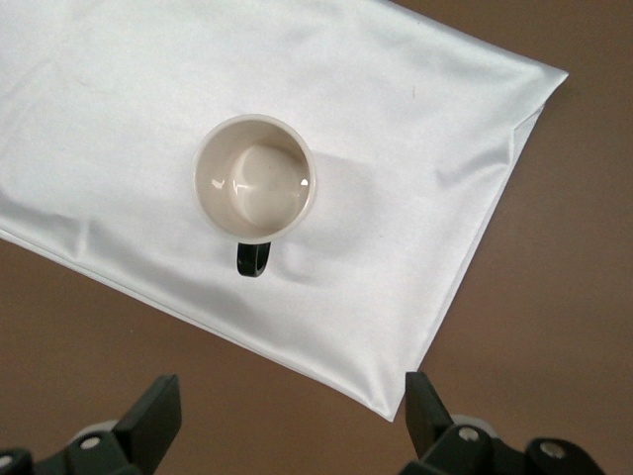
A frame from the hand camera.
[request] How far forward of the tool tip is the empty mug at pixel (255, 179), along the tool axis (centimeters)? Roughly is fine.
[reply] roughly 21 cm
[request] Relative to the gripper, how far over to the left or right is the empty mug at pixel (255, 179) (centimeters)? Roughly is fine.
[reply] 5 cm left
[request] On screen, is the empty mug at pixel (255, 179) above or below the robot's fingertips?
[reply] above
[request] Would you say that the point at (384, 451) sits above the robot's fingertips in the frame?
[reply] no
